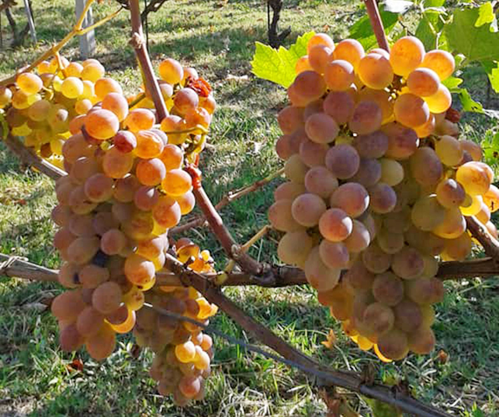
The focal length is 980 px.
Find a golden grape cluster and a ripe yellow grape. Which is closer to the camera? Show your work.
Golden grape cluster: at (178, 335), depth ≈ 74.9 cm
Ripe yellow grape: at (406, 55), depth ≈ 53.1 cm
Depths: 53.1 < 74.9
Closer: ripe yellow grape
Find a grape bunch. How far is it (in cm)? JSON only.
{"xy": [124, 206], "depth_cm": 59.5}
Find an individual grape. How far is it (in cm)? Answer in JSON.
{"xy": [319, 272], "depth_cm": 52.1}
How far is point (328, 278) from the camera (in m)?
0.521
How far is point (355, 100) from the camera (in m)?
0.542
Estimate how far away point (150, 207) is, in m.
0.588
